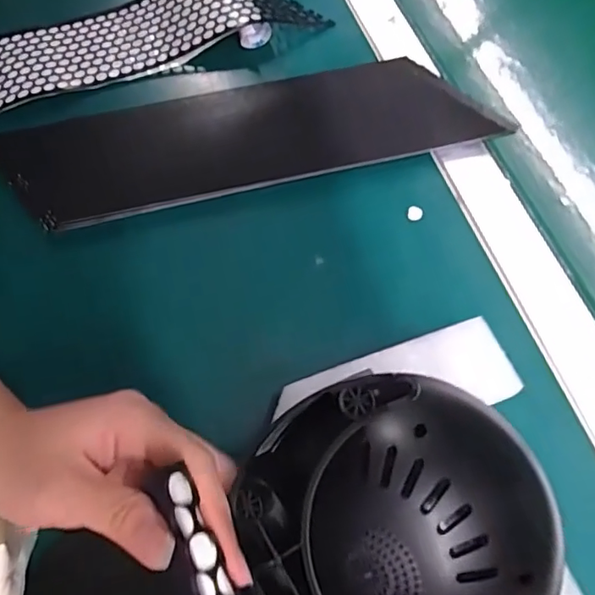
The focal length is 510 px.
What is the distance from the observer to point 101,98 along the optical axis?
16.14 inches

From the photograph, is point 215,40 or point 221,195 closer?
point 221,195

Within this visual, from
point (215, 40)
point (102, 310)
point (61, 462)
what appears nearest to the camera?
point (61, 462)

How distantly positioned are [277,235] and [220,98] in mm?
131

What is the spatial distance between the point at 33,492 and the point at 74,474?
1.5cm

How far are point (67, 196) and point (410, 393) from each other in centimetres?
33.9

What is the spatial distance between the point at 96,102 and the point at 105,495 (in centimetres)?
33.5

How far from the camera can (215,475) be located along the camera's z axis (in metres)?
0.200

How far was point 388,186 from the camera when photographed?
1.278 feet

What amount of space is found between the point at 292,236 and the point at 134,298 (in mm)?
128

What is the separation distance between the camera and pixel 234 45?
0.431 m

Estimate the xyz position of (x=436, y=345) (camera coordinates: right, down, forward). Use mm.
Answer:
(77, 23, 314)

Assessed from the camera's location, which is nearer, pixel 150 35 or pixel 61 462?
pixel 61 462

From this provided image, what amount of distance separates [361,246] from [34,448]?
0.255 meters

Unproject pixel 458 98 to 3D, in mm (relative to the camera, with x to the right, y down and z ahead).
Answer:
(132, -169, 422)

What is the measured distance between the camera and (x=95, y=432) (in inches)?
8.08

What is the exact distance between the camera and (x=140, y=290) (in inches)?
15.06

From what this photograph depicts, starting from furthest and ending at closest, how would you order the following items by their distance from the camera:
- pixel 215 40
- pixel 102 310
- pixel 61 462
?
pixel 215 40 → pixel 102 310 → pixel 61 462

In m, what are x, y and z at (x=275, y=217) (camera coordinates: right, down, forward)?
(-0.018, -0.064, 0.382)

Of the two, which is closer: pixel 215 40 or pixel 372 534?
pixel 372 534

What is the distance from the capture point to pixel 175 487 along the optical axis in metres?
0.185

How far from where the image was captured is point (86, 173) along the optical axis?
1.327 feet

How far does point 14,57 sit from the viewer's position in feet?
1.376
